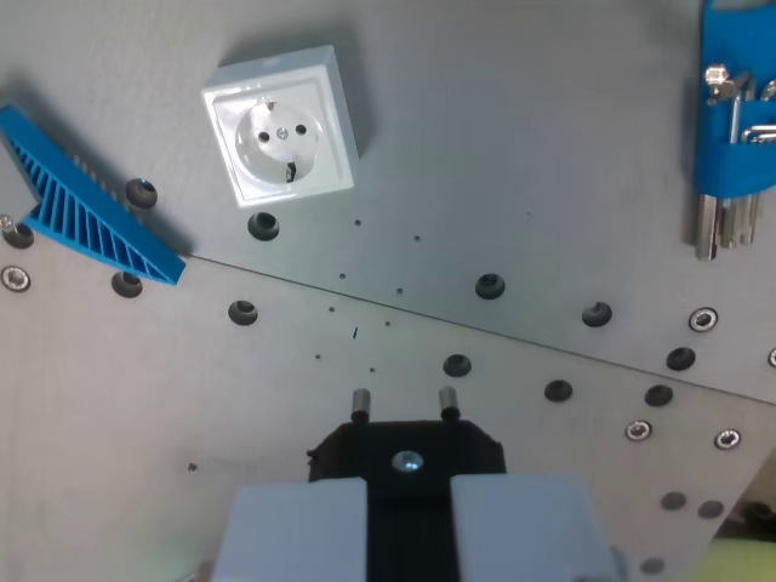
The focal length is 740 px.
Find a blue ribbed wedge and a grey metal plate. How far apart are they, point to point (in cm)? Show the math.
Blue ribbed wedge: at (91, 206), depth ≈ 39.0 cm
Grey metal plate: at (535, 158), depth ≈ 41.0 cm
Gap across the image ≈ 23.8 cm
Depth gap = 41.0 - 39.0 = 2.0 cm
Distance = √(gap across the image² + depth gap²) = √(23.8² + 2.0²) = 23.9 cm
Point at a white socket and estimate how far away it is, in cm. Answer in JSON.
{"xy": [279, 129], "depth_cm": 36.9}
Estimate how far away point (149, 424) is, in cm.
49.7
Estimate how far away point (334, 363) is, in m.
0.47
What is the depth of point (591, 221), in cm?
42.8
